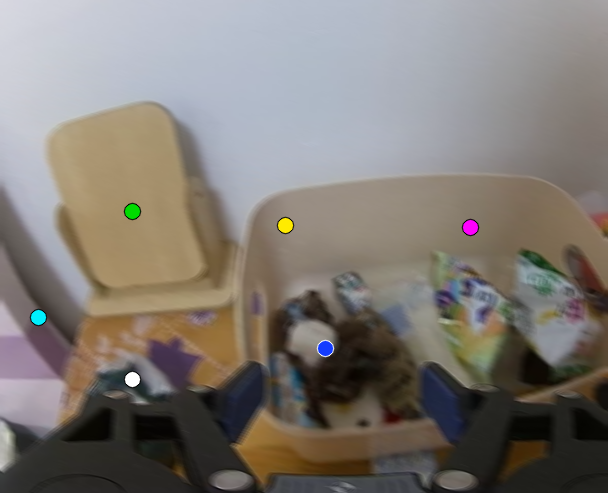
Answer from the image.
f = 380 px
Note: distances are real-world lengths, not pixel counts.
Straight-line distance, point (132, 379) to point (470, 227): 33.8 cm.
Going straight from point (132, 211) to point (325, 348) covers 22.5 cm.
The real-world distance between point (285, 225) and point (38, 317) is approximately 37.4 cm.
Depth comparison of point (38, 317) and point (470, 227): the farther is point (38, 317).
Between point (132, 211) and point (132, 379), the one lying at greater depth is point (132, 211).
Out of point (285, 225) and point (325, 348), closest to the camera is point (325, 348).
